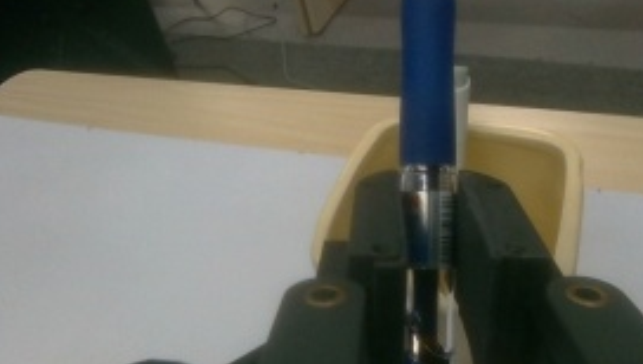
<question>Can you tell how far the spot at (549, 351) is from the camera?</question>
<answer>6.4 centimetres</answer>
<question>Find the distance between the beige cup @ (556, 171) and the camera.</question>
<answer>18.4 centimetres</answer>
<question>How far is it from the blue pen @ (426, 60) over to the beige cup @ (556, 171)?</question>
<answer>11.8 centimetres</answer>
